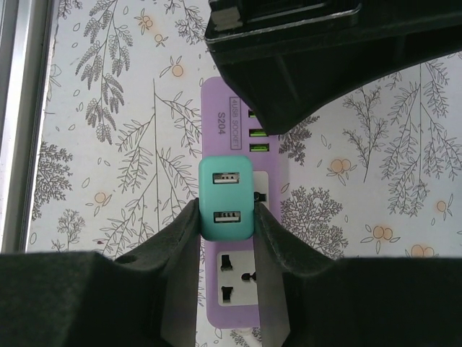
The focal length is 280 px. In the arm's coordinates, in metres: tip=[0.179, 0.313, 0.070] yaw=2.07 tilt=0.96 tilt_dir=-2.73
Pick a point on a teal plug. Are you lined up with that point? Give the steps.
Teal plug: at (227, 196)
Going straight down, the gripper lands at: (229, 208)
Offset right in the image ≈ -0.003 m
Offset up in the image ≈ 0.006 m
Image right, in the arm's axes = (cos(yaw), sin(yaw)) = (cos(2.07), sin(2.07)) = (-0.479, 0.878)
Image up, in the arm's axes = (-sin(yaw), cos(yaw)) = (-0.878, -0.479)
Move = offset right * image right + offset up * image up = -0.003 * (-0.479, 0.878) + 0.006 * (-0.878, -0.479) = (-0.004, -0.006) m
New position = tip + move = (0.179, 0.313) + (-0.004, -0.006) = (0.175, 0.307) m
Length of the move = sqrt((-0.004)^2 + (-0.006)^2) = 0.007 m
Lined up (within 0.02 m)? 0.007 < 0.02, so yes
